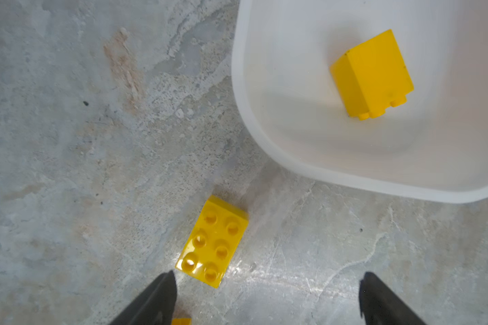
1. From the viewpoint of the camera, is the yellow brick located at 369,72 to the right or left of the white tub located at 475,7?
left
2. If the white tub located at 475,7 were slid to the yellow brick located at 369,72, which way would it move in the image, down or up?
down
